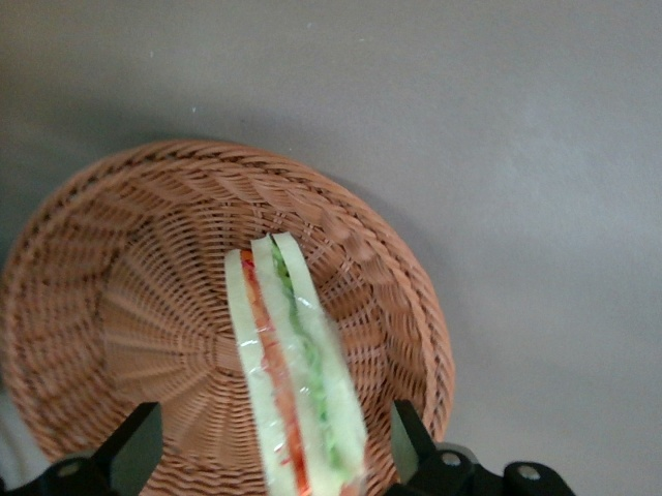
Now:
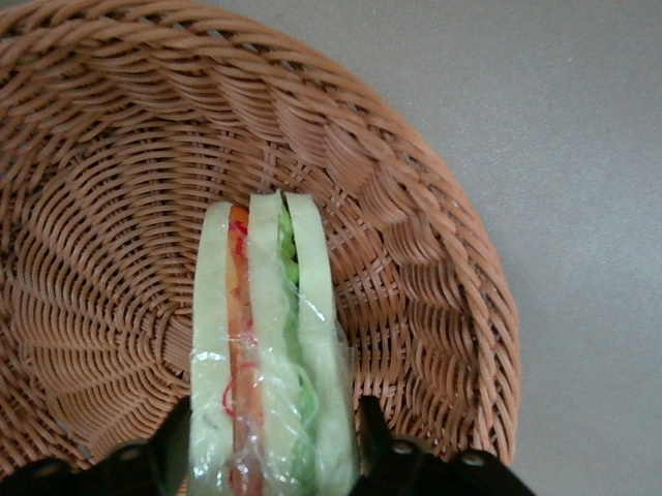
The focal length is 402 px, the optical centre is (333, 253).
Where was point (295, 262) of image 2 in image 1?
[288, 277]
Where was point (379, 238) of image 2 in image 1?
[341, 249]
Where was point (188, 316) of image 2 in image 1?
[227, 331]
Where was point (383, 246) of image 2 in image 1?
[345, 254]
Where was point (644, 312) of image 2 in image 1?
[534, 256]
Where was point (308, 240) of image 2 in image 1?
[293, 261]
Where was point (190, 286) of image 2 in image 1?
[225, 310]
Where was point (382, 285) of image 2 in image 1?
[351, 280]
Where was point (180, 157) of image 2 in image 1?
[199, 226]
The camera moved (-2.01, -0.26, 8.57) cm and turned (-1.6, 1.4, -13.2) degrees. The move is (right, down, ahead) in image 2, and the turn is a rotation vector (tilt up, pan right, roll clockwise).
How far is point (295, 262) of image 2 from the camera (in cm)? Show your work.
In image 1: (288, 277)
Lens distortion: small
With the camera's turn undone = (288, 277) rotated by (1.6, -1.4, 13.2) degrees = (275, 254)
Parallax in x = 275 − 295 = -20 px
Pixels from centre = 275 − 333 = -58 px
Depth = (focal length × move right − pixels from centre × move ahead) ÷ parallax = (402 × (-2.01) − (-58) × 8.57) ÷ (-20) = (-808.02 − (-497.06)) ÷ (-20) = -310.96 ÷ (-20) = 15.5 cm
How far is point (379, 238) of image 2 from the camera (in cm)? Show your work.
In image 1: (341, 249)
Lens distortion: small
With the camera's turn undone = (341, 249) rotated by (1.6, -1.4, 13.2) degrees = (333, 239)
Parallax in x = 333 − 379 = -46 px
Pixels from centre = 333 − 333 = 0 px
Depth = (focal length × move right − pixels from centre × move ahead) ÷ parallax = (402 × (-2.01) − 0 × 8.57) ÷ (-46) = (-808.02 − 0) ÷ (-46) = -808.02 ÷ (-46) = 17.6 cm
